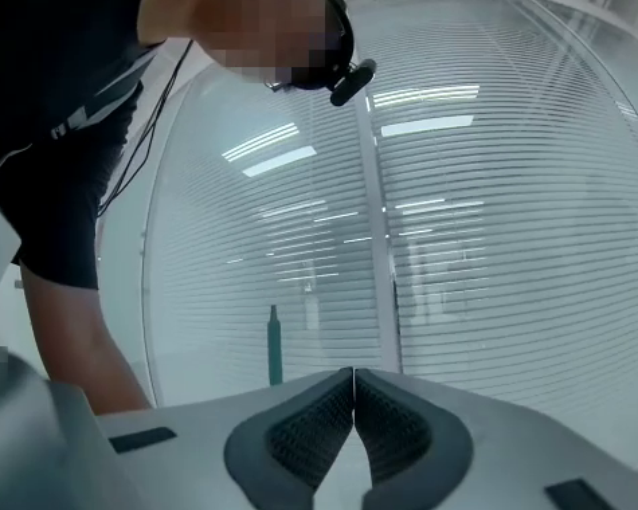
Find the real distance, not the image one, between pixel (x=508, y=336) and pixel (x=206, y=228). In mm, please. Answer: About 876 millimeters
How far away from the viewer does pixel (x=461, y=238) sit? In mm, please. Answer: About 353 millimeters
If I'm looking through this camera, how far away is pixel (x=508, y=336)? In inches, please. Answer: About 11.1 inches
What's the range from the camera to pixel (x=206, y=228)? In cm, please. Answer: About 65.2 centimeters
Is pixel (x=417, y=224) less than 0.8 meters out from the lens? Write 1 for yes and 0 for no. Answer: 1
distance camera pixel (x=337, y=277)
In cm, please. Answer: About 45.2 centimeters
